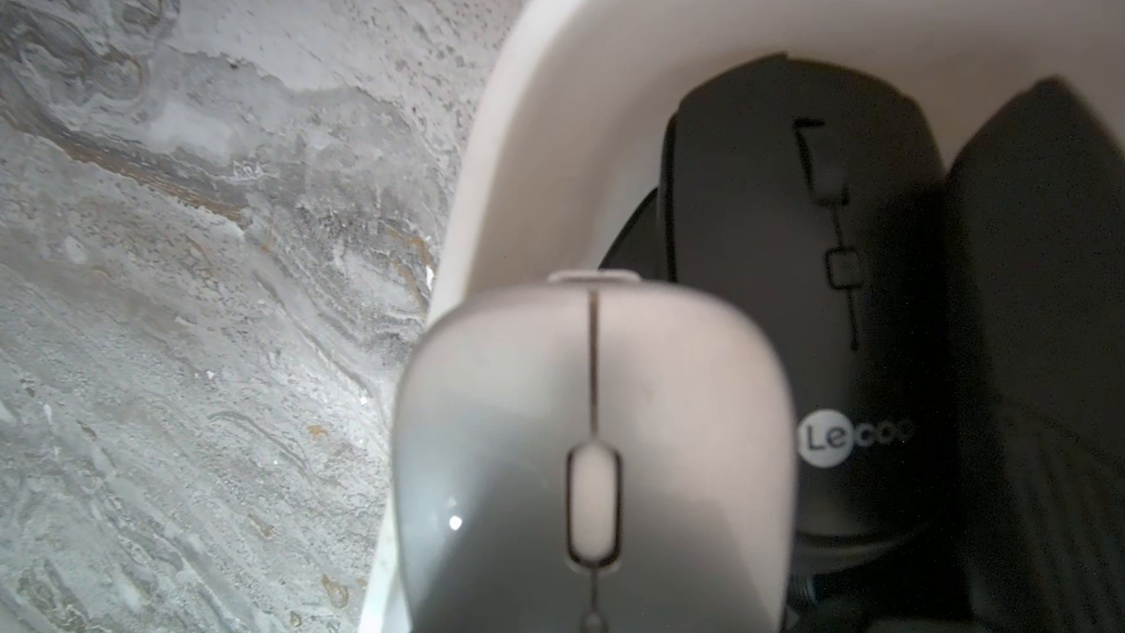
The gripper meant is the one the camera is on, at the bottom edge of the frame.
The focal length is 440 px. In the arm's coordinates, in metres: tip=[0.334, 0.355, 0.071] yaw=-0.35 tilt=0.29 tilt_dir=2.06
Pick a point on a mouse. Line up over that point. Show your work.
Mouse: pixel (798, 220)
Where the gripper would land: (637, 485)
Error right in the image ~ 0.033 m
Error up in the image ~ 0.078 m
Image right, in the arm's axes = (cos(yaw), sin(yaw)) = (cos(-0.35), sin(-0.35)) = (0.939, -0.343)
Image up, in the arm's axes = (-sin(yaw), cos(yaw)) = (0.343, 0.939)
Move = error right * image right + error up * image up = 0.033 * (0.939, -0.343) + 0.078 * (0.343, 0.939) = (0.058, 0.062) m
Target = tip + move = (0.334, 0.355) + (0.058, 0.062) = (0.392, 0.417) m
Length of the move = sqrt(0.058**2 + 0.062**2) = 0.085 m
Already lined up (within 0.02 m)? 0.085 >= 0.02, so no
